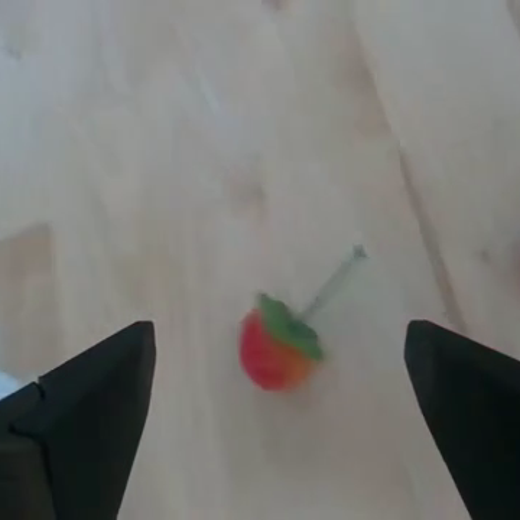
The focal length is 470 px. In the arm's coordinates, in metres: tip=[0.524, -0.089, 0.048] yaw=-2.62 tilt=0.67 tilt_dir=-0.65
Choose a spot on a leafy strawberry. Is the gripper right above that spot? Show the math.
Leafy strawberry: pixel (280, 347)
Going straight down, the gripper lands at: (311, 355)
Error right in the picture ≈ -0.008 m
Error up in the picture ≈ 0.002 m
Picture right, in the arm's axes = (cos(yaw), sin(yaw)) = (cos(-2.62), sin(-2.62)) = (-0.867, -0.498)
Picture up, in the arm's axes = (-sin(yaw), cos(yaw)) = (0.498, -0.867)
Move = error right × picture right + error up × picture up = -0.008 × (-0.867, -0.498) + 0.002 × (0.498, -0.867) = (0.008, 0.002) m
Goal = tip + move = (0.524, -0.089) + (0.008, 0.002) = (0.532, -0.087) m
Distance to move = √(0.008² + 0.002²) = 0.008 m
Lined up (within 0.02 m)? 0.008 < 0.02, so yes
